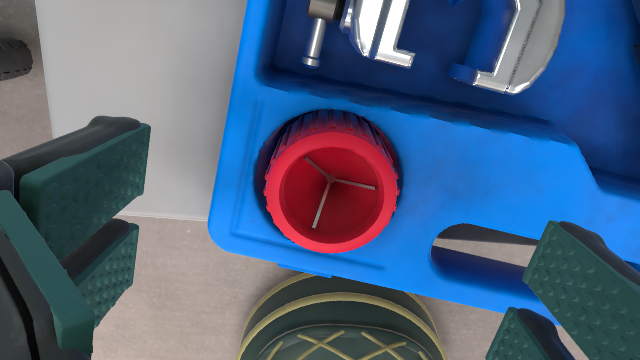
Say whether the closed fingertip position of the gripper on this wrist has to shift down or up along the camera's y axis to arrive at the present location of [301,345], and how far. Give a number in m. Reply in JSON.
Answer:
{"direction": "down", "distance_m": 0.357}

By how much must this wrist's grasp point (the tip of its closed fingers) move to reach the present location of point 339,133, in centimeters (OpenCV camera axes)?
(0.3, -3.8, 3.4)

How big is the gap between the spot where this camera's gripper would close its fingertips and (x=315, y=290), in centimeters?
97.5

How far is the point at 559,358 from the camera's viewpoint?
0.112 m

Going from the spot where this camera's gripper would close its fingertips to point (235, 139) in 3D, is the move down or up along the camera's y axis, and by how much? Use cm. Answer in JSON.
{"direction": "up", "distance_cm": 3.7}

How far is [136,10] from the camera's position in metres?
0.197

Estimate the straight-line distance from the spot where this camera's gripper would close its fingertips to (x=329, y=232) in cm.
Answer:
5.3

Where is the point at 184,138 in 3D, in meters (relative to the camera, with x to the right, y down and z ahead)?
(-0.067, -0.021, 0.216)

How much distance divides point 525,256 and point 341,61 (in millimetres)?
1132

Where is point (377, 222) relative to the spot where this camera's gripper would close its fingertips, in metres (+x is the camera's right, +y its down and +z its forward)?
(0.019, -0.004, 0.045)

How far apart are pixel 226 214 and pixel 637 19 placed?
197mm

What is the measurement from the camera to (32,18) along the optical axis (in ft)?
3.180

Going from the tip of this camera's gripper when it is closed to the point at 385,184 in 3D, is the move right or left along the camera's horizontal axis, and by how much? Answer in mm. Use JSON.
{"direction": "right", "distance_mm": 21}

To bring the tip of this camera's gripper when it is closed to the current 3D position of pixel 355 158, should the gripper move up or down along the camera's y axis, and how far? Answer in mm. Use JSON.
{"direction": "up", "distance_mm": 29}

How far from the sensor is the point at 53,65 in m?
0.205

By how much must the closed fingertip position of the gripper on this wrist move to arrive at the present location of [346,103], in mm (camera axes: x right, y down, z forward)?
(6, -51, 44)

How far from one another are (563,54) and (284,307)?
949 mm

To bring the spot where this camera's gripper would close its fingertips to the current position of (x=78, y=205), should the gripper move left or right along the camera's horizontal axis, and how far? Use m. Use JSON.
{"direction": "left", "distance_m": 0.052}

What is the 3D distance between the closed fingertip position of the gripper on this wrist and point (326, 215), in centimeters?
5.6

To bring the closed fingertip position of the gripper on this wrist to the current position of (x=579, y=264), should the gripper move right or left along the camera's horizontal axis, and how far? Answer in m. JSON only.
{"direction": "right", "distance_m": 0.060}
